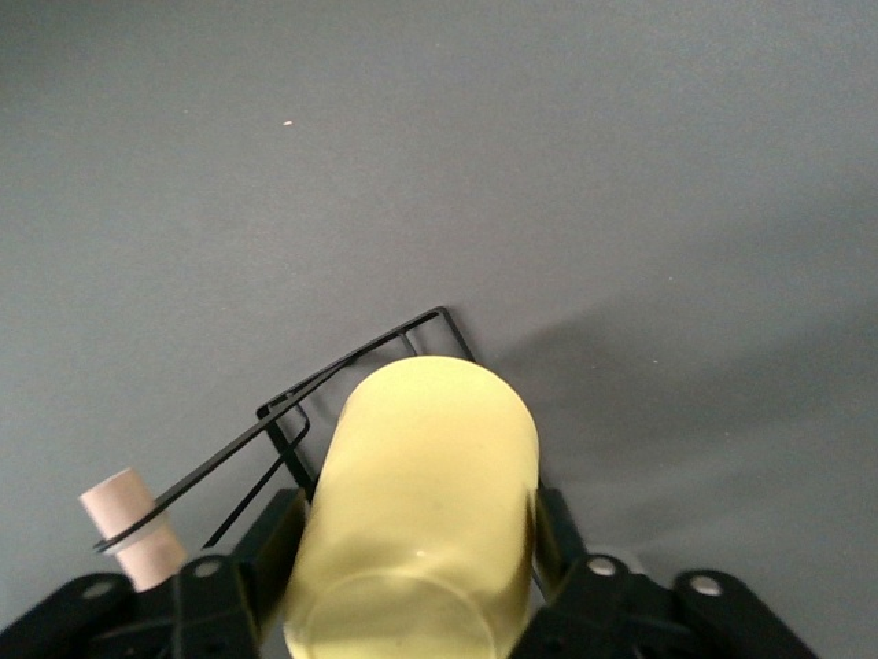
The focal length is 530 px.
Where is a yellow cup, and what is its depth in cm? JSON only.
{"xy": [419, 481], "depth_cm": 13.4}
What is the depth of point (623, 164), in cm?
26.2
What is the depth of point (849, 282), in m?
0.26
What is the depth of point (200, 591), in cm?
10.5
